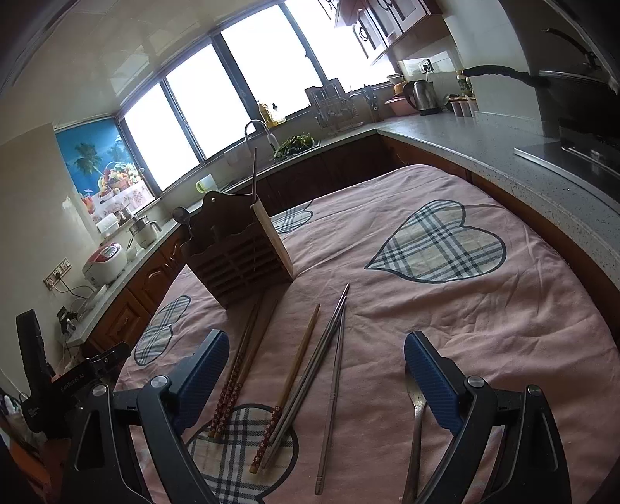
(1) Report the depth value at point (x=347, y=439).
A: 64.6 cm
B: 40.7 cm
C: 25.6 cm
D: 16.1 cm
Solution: D
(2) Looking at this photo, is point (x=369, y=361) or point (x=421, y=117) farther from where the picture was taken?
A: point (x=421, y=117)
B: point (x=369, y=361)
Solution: A
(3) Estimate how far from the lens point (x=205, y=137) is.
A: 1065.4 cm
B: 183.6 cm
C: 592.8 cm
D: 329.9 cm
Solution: B
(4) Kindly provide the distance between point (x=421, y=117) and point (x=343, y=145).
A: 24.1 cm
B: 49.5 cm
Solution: B
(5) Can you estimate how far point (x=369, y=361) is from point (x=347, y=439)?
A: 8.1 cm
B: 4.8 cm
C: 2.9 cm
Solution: A
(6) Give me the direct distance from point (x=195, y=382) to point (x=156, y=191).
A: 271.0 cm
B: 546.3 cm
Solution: A
